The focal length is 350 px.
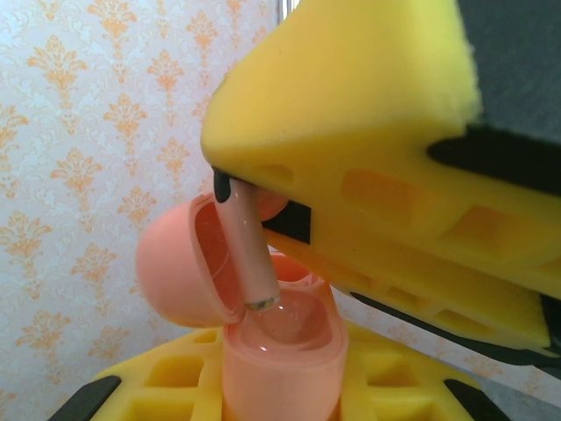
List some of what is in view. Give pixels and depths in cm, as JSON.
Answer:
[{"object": "open coral-pink charging case", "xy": [282, 351], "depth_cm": 5.6}]

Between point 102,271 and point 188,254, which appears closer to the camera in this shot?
point 188,254

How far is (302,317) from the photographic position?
0.223 feet

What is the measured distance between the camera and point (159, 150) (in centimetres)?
50.3

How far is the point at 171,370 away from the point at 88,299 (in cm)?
45.8

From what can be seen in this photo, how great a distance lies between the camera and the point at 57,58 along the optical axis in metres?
0.379

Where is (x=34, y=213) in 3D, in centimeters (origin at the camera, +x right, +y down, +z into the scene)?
(-27.9, 0.3, 38.6)

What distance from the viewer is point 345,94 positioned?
0.106ft

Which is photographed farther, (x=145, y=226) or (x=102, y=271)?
(x=145, y=226)

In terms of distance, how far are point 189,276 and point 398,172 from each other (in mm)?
36

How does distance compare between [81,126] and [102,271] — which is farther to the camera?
[102,271]

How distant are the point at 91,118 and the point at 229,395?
449mm

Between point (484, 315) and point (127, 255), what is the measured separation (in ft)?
1.643

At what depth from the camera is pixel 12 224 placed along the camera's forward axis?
37.2 cm

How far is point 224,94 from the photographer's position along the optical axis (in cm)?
5.4

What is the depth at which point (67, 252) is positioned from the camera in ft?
1.387

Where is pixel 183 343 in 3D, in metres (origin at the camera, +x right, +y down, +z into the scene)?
(-0.021, 0.028, 0.073)

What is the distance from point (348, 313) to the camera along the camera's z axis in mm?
753
